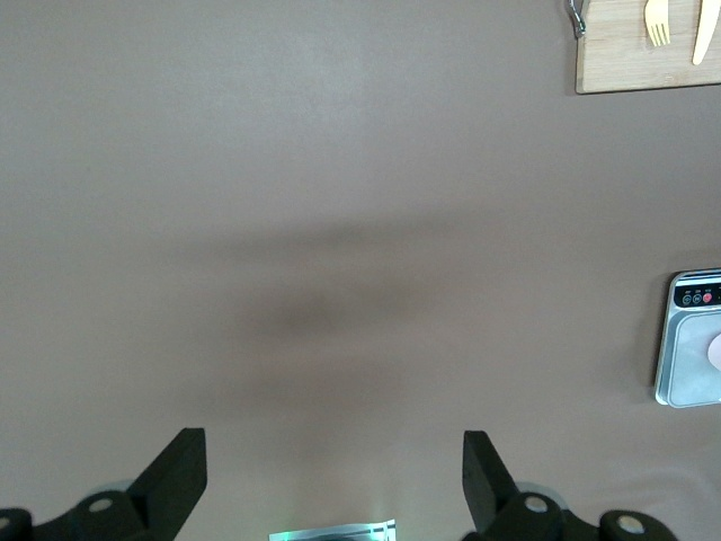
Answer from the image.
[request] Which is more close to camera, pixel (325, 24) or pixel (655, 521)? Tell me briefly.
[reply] Pixel (655, 521) is closer.
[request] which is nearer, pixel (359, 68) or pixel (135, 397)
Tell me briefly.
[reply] Looks like pixel (359, 68).
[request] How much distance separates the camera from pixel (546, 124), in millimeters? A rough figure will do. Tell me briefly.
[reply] 521 mm from the camera.
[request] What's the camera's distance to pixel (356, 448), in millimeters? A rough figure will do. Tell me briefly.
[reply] It's about 630 mm away.
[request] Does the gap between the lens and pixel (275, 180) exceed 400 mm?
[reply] yes
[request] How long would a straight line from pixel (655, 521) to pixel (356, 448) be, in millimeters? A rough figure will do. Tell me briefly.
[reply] Best guess: 574 mm.
